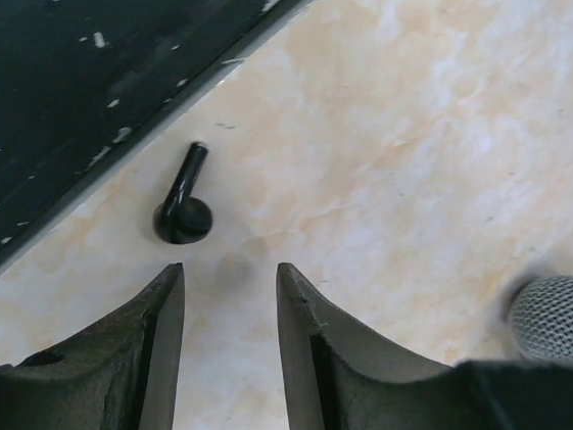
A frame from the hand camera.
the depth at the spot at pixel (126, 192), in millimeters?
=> 130 millimeters.
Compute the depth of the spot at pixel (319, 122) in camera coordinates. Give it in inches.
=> 5.9 inches.
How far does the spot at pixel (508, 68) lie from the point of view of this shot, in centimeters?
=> 17.4 centimeters.
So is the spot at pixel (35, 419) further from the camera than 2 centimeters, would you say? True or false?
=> True.
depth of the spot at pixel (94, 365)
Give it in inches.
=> 2.7 inches.
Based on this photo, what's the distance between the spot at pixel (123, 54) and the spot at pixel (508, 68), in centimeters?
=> 14.1 centimeters.
